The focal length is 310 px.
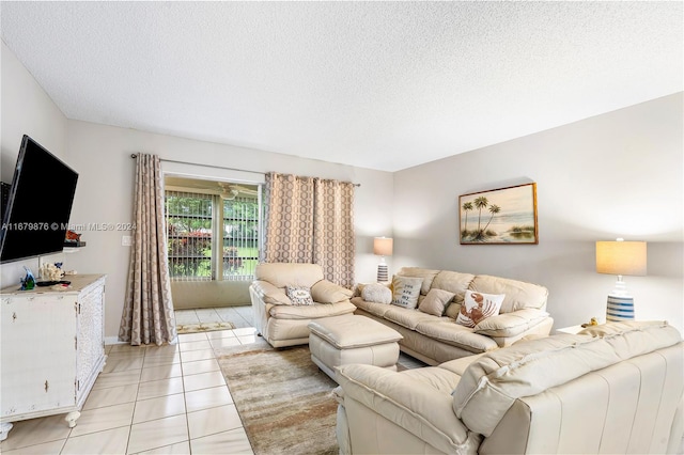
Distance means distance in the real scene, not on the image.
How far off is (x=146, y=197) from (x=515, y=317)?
4.15 meters

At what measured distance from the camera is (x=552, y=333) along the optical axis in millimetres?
3367

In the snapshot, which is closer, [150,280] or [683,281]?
[683,281]

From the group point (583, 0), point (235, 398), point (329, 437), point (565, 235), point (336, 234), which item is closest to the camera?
point (583, 0)

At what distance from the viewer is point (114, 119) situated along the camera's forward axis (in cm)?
348

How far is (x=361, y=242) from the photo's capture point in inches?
215

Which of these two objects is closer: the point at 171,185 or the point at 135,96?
the point at 135,96

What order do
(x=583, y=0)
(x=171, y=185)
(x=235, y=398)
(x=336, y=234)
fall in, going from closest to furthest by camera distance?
(x=583, y=0) < (x=235, y=398) < (x=336, y=234) < (x=171, y=185)

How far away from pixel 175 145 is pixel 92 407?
9.65 ft

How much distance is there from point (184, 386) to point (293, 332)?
1204mm

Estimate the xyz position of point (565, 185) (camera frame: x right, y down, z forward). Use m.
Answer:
(2.34, -0.44, 3.29)

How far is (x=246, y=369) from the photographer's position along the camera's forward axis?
305 cm

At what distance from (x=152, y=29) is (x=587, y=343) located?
2.82 m

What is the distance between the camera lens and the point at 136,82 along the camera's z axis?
8.66 feet

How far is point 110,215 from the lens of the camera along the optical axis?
370 centimetres

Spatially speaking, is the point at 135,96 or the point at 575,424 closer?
the point at 575,424

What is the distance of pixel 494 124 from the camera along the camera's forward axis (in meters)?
3.38

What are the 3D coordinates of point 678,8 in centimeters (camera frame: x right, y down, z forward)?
(183, -119, 171)

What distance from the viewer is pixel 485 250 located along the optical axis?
4020mm

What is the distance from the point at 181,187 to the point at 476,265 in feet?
17.4

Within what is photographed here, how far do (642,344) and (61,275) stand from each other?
3.67 meters

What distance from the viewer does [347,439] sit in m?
1.53

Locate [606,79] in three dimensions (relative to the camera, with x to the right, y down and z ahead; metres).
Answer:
(2.05, -1.14, 2.44)
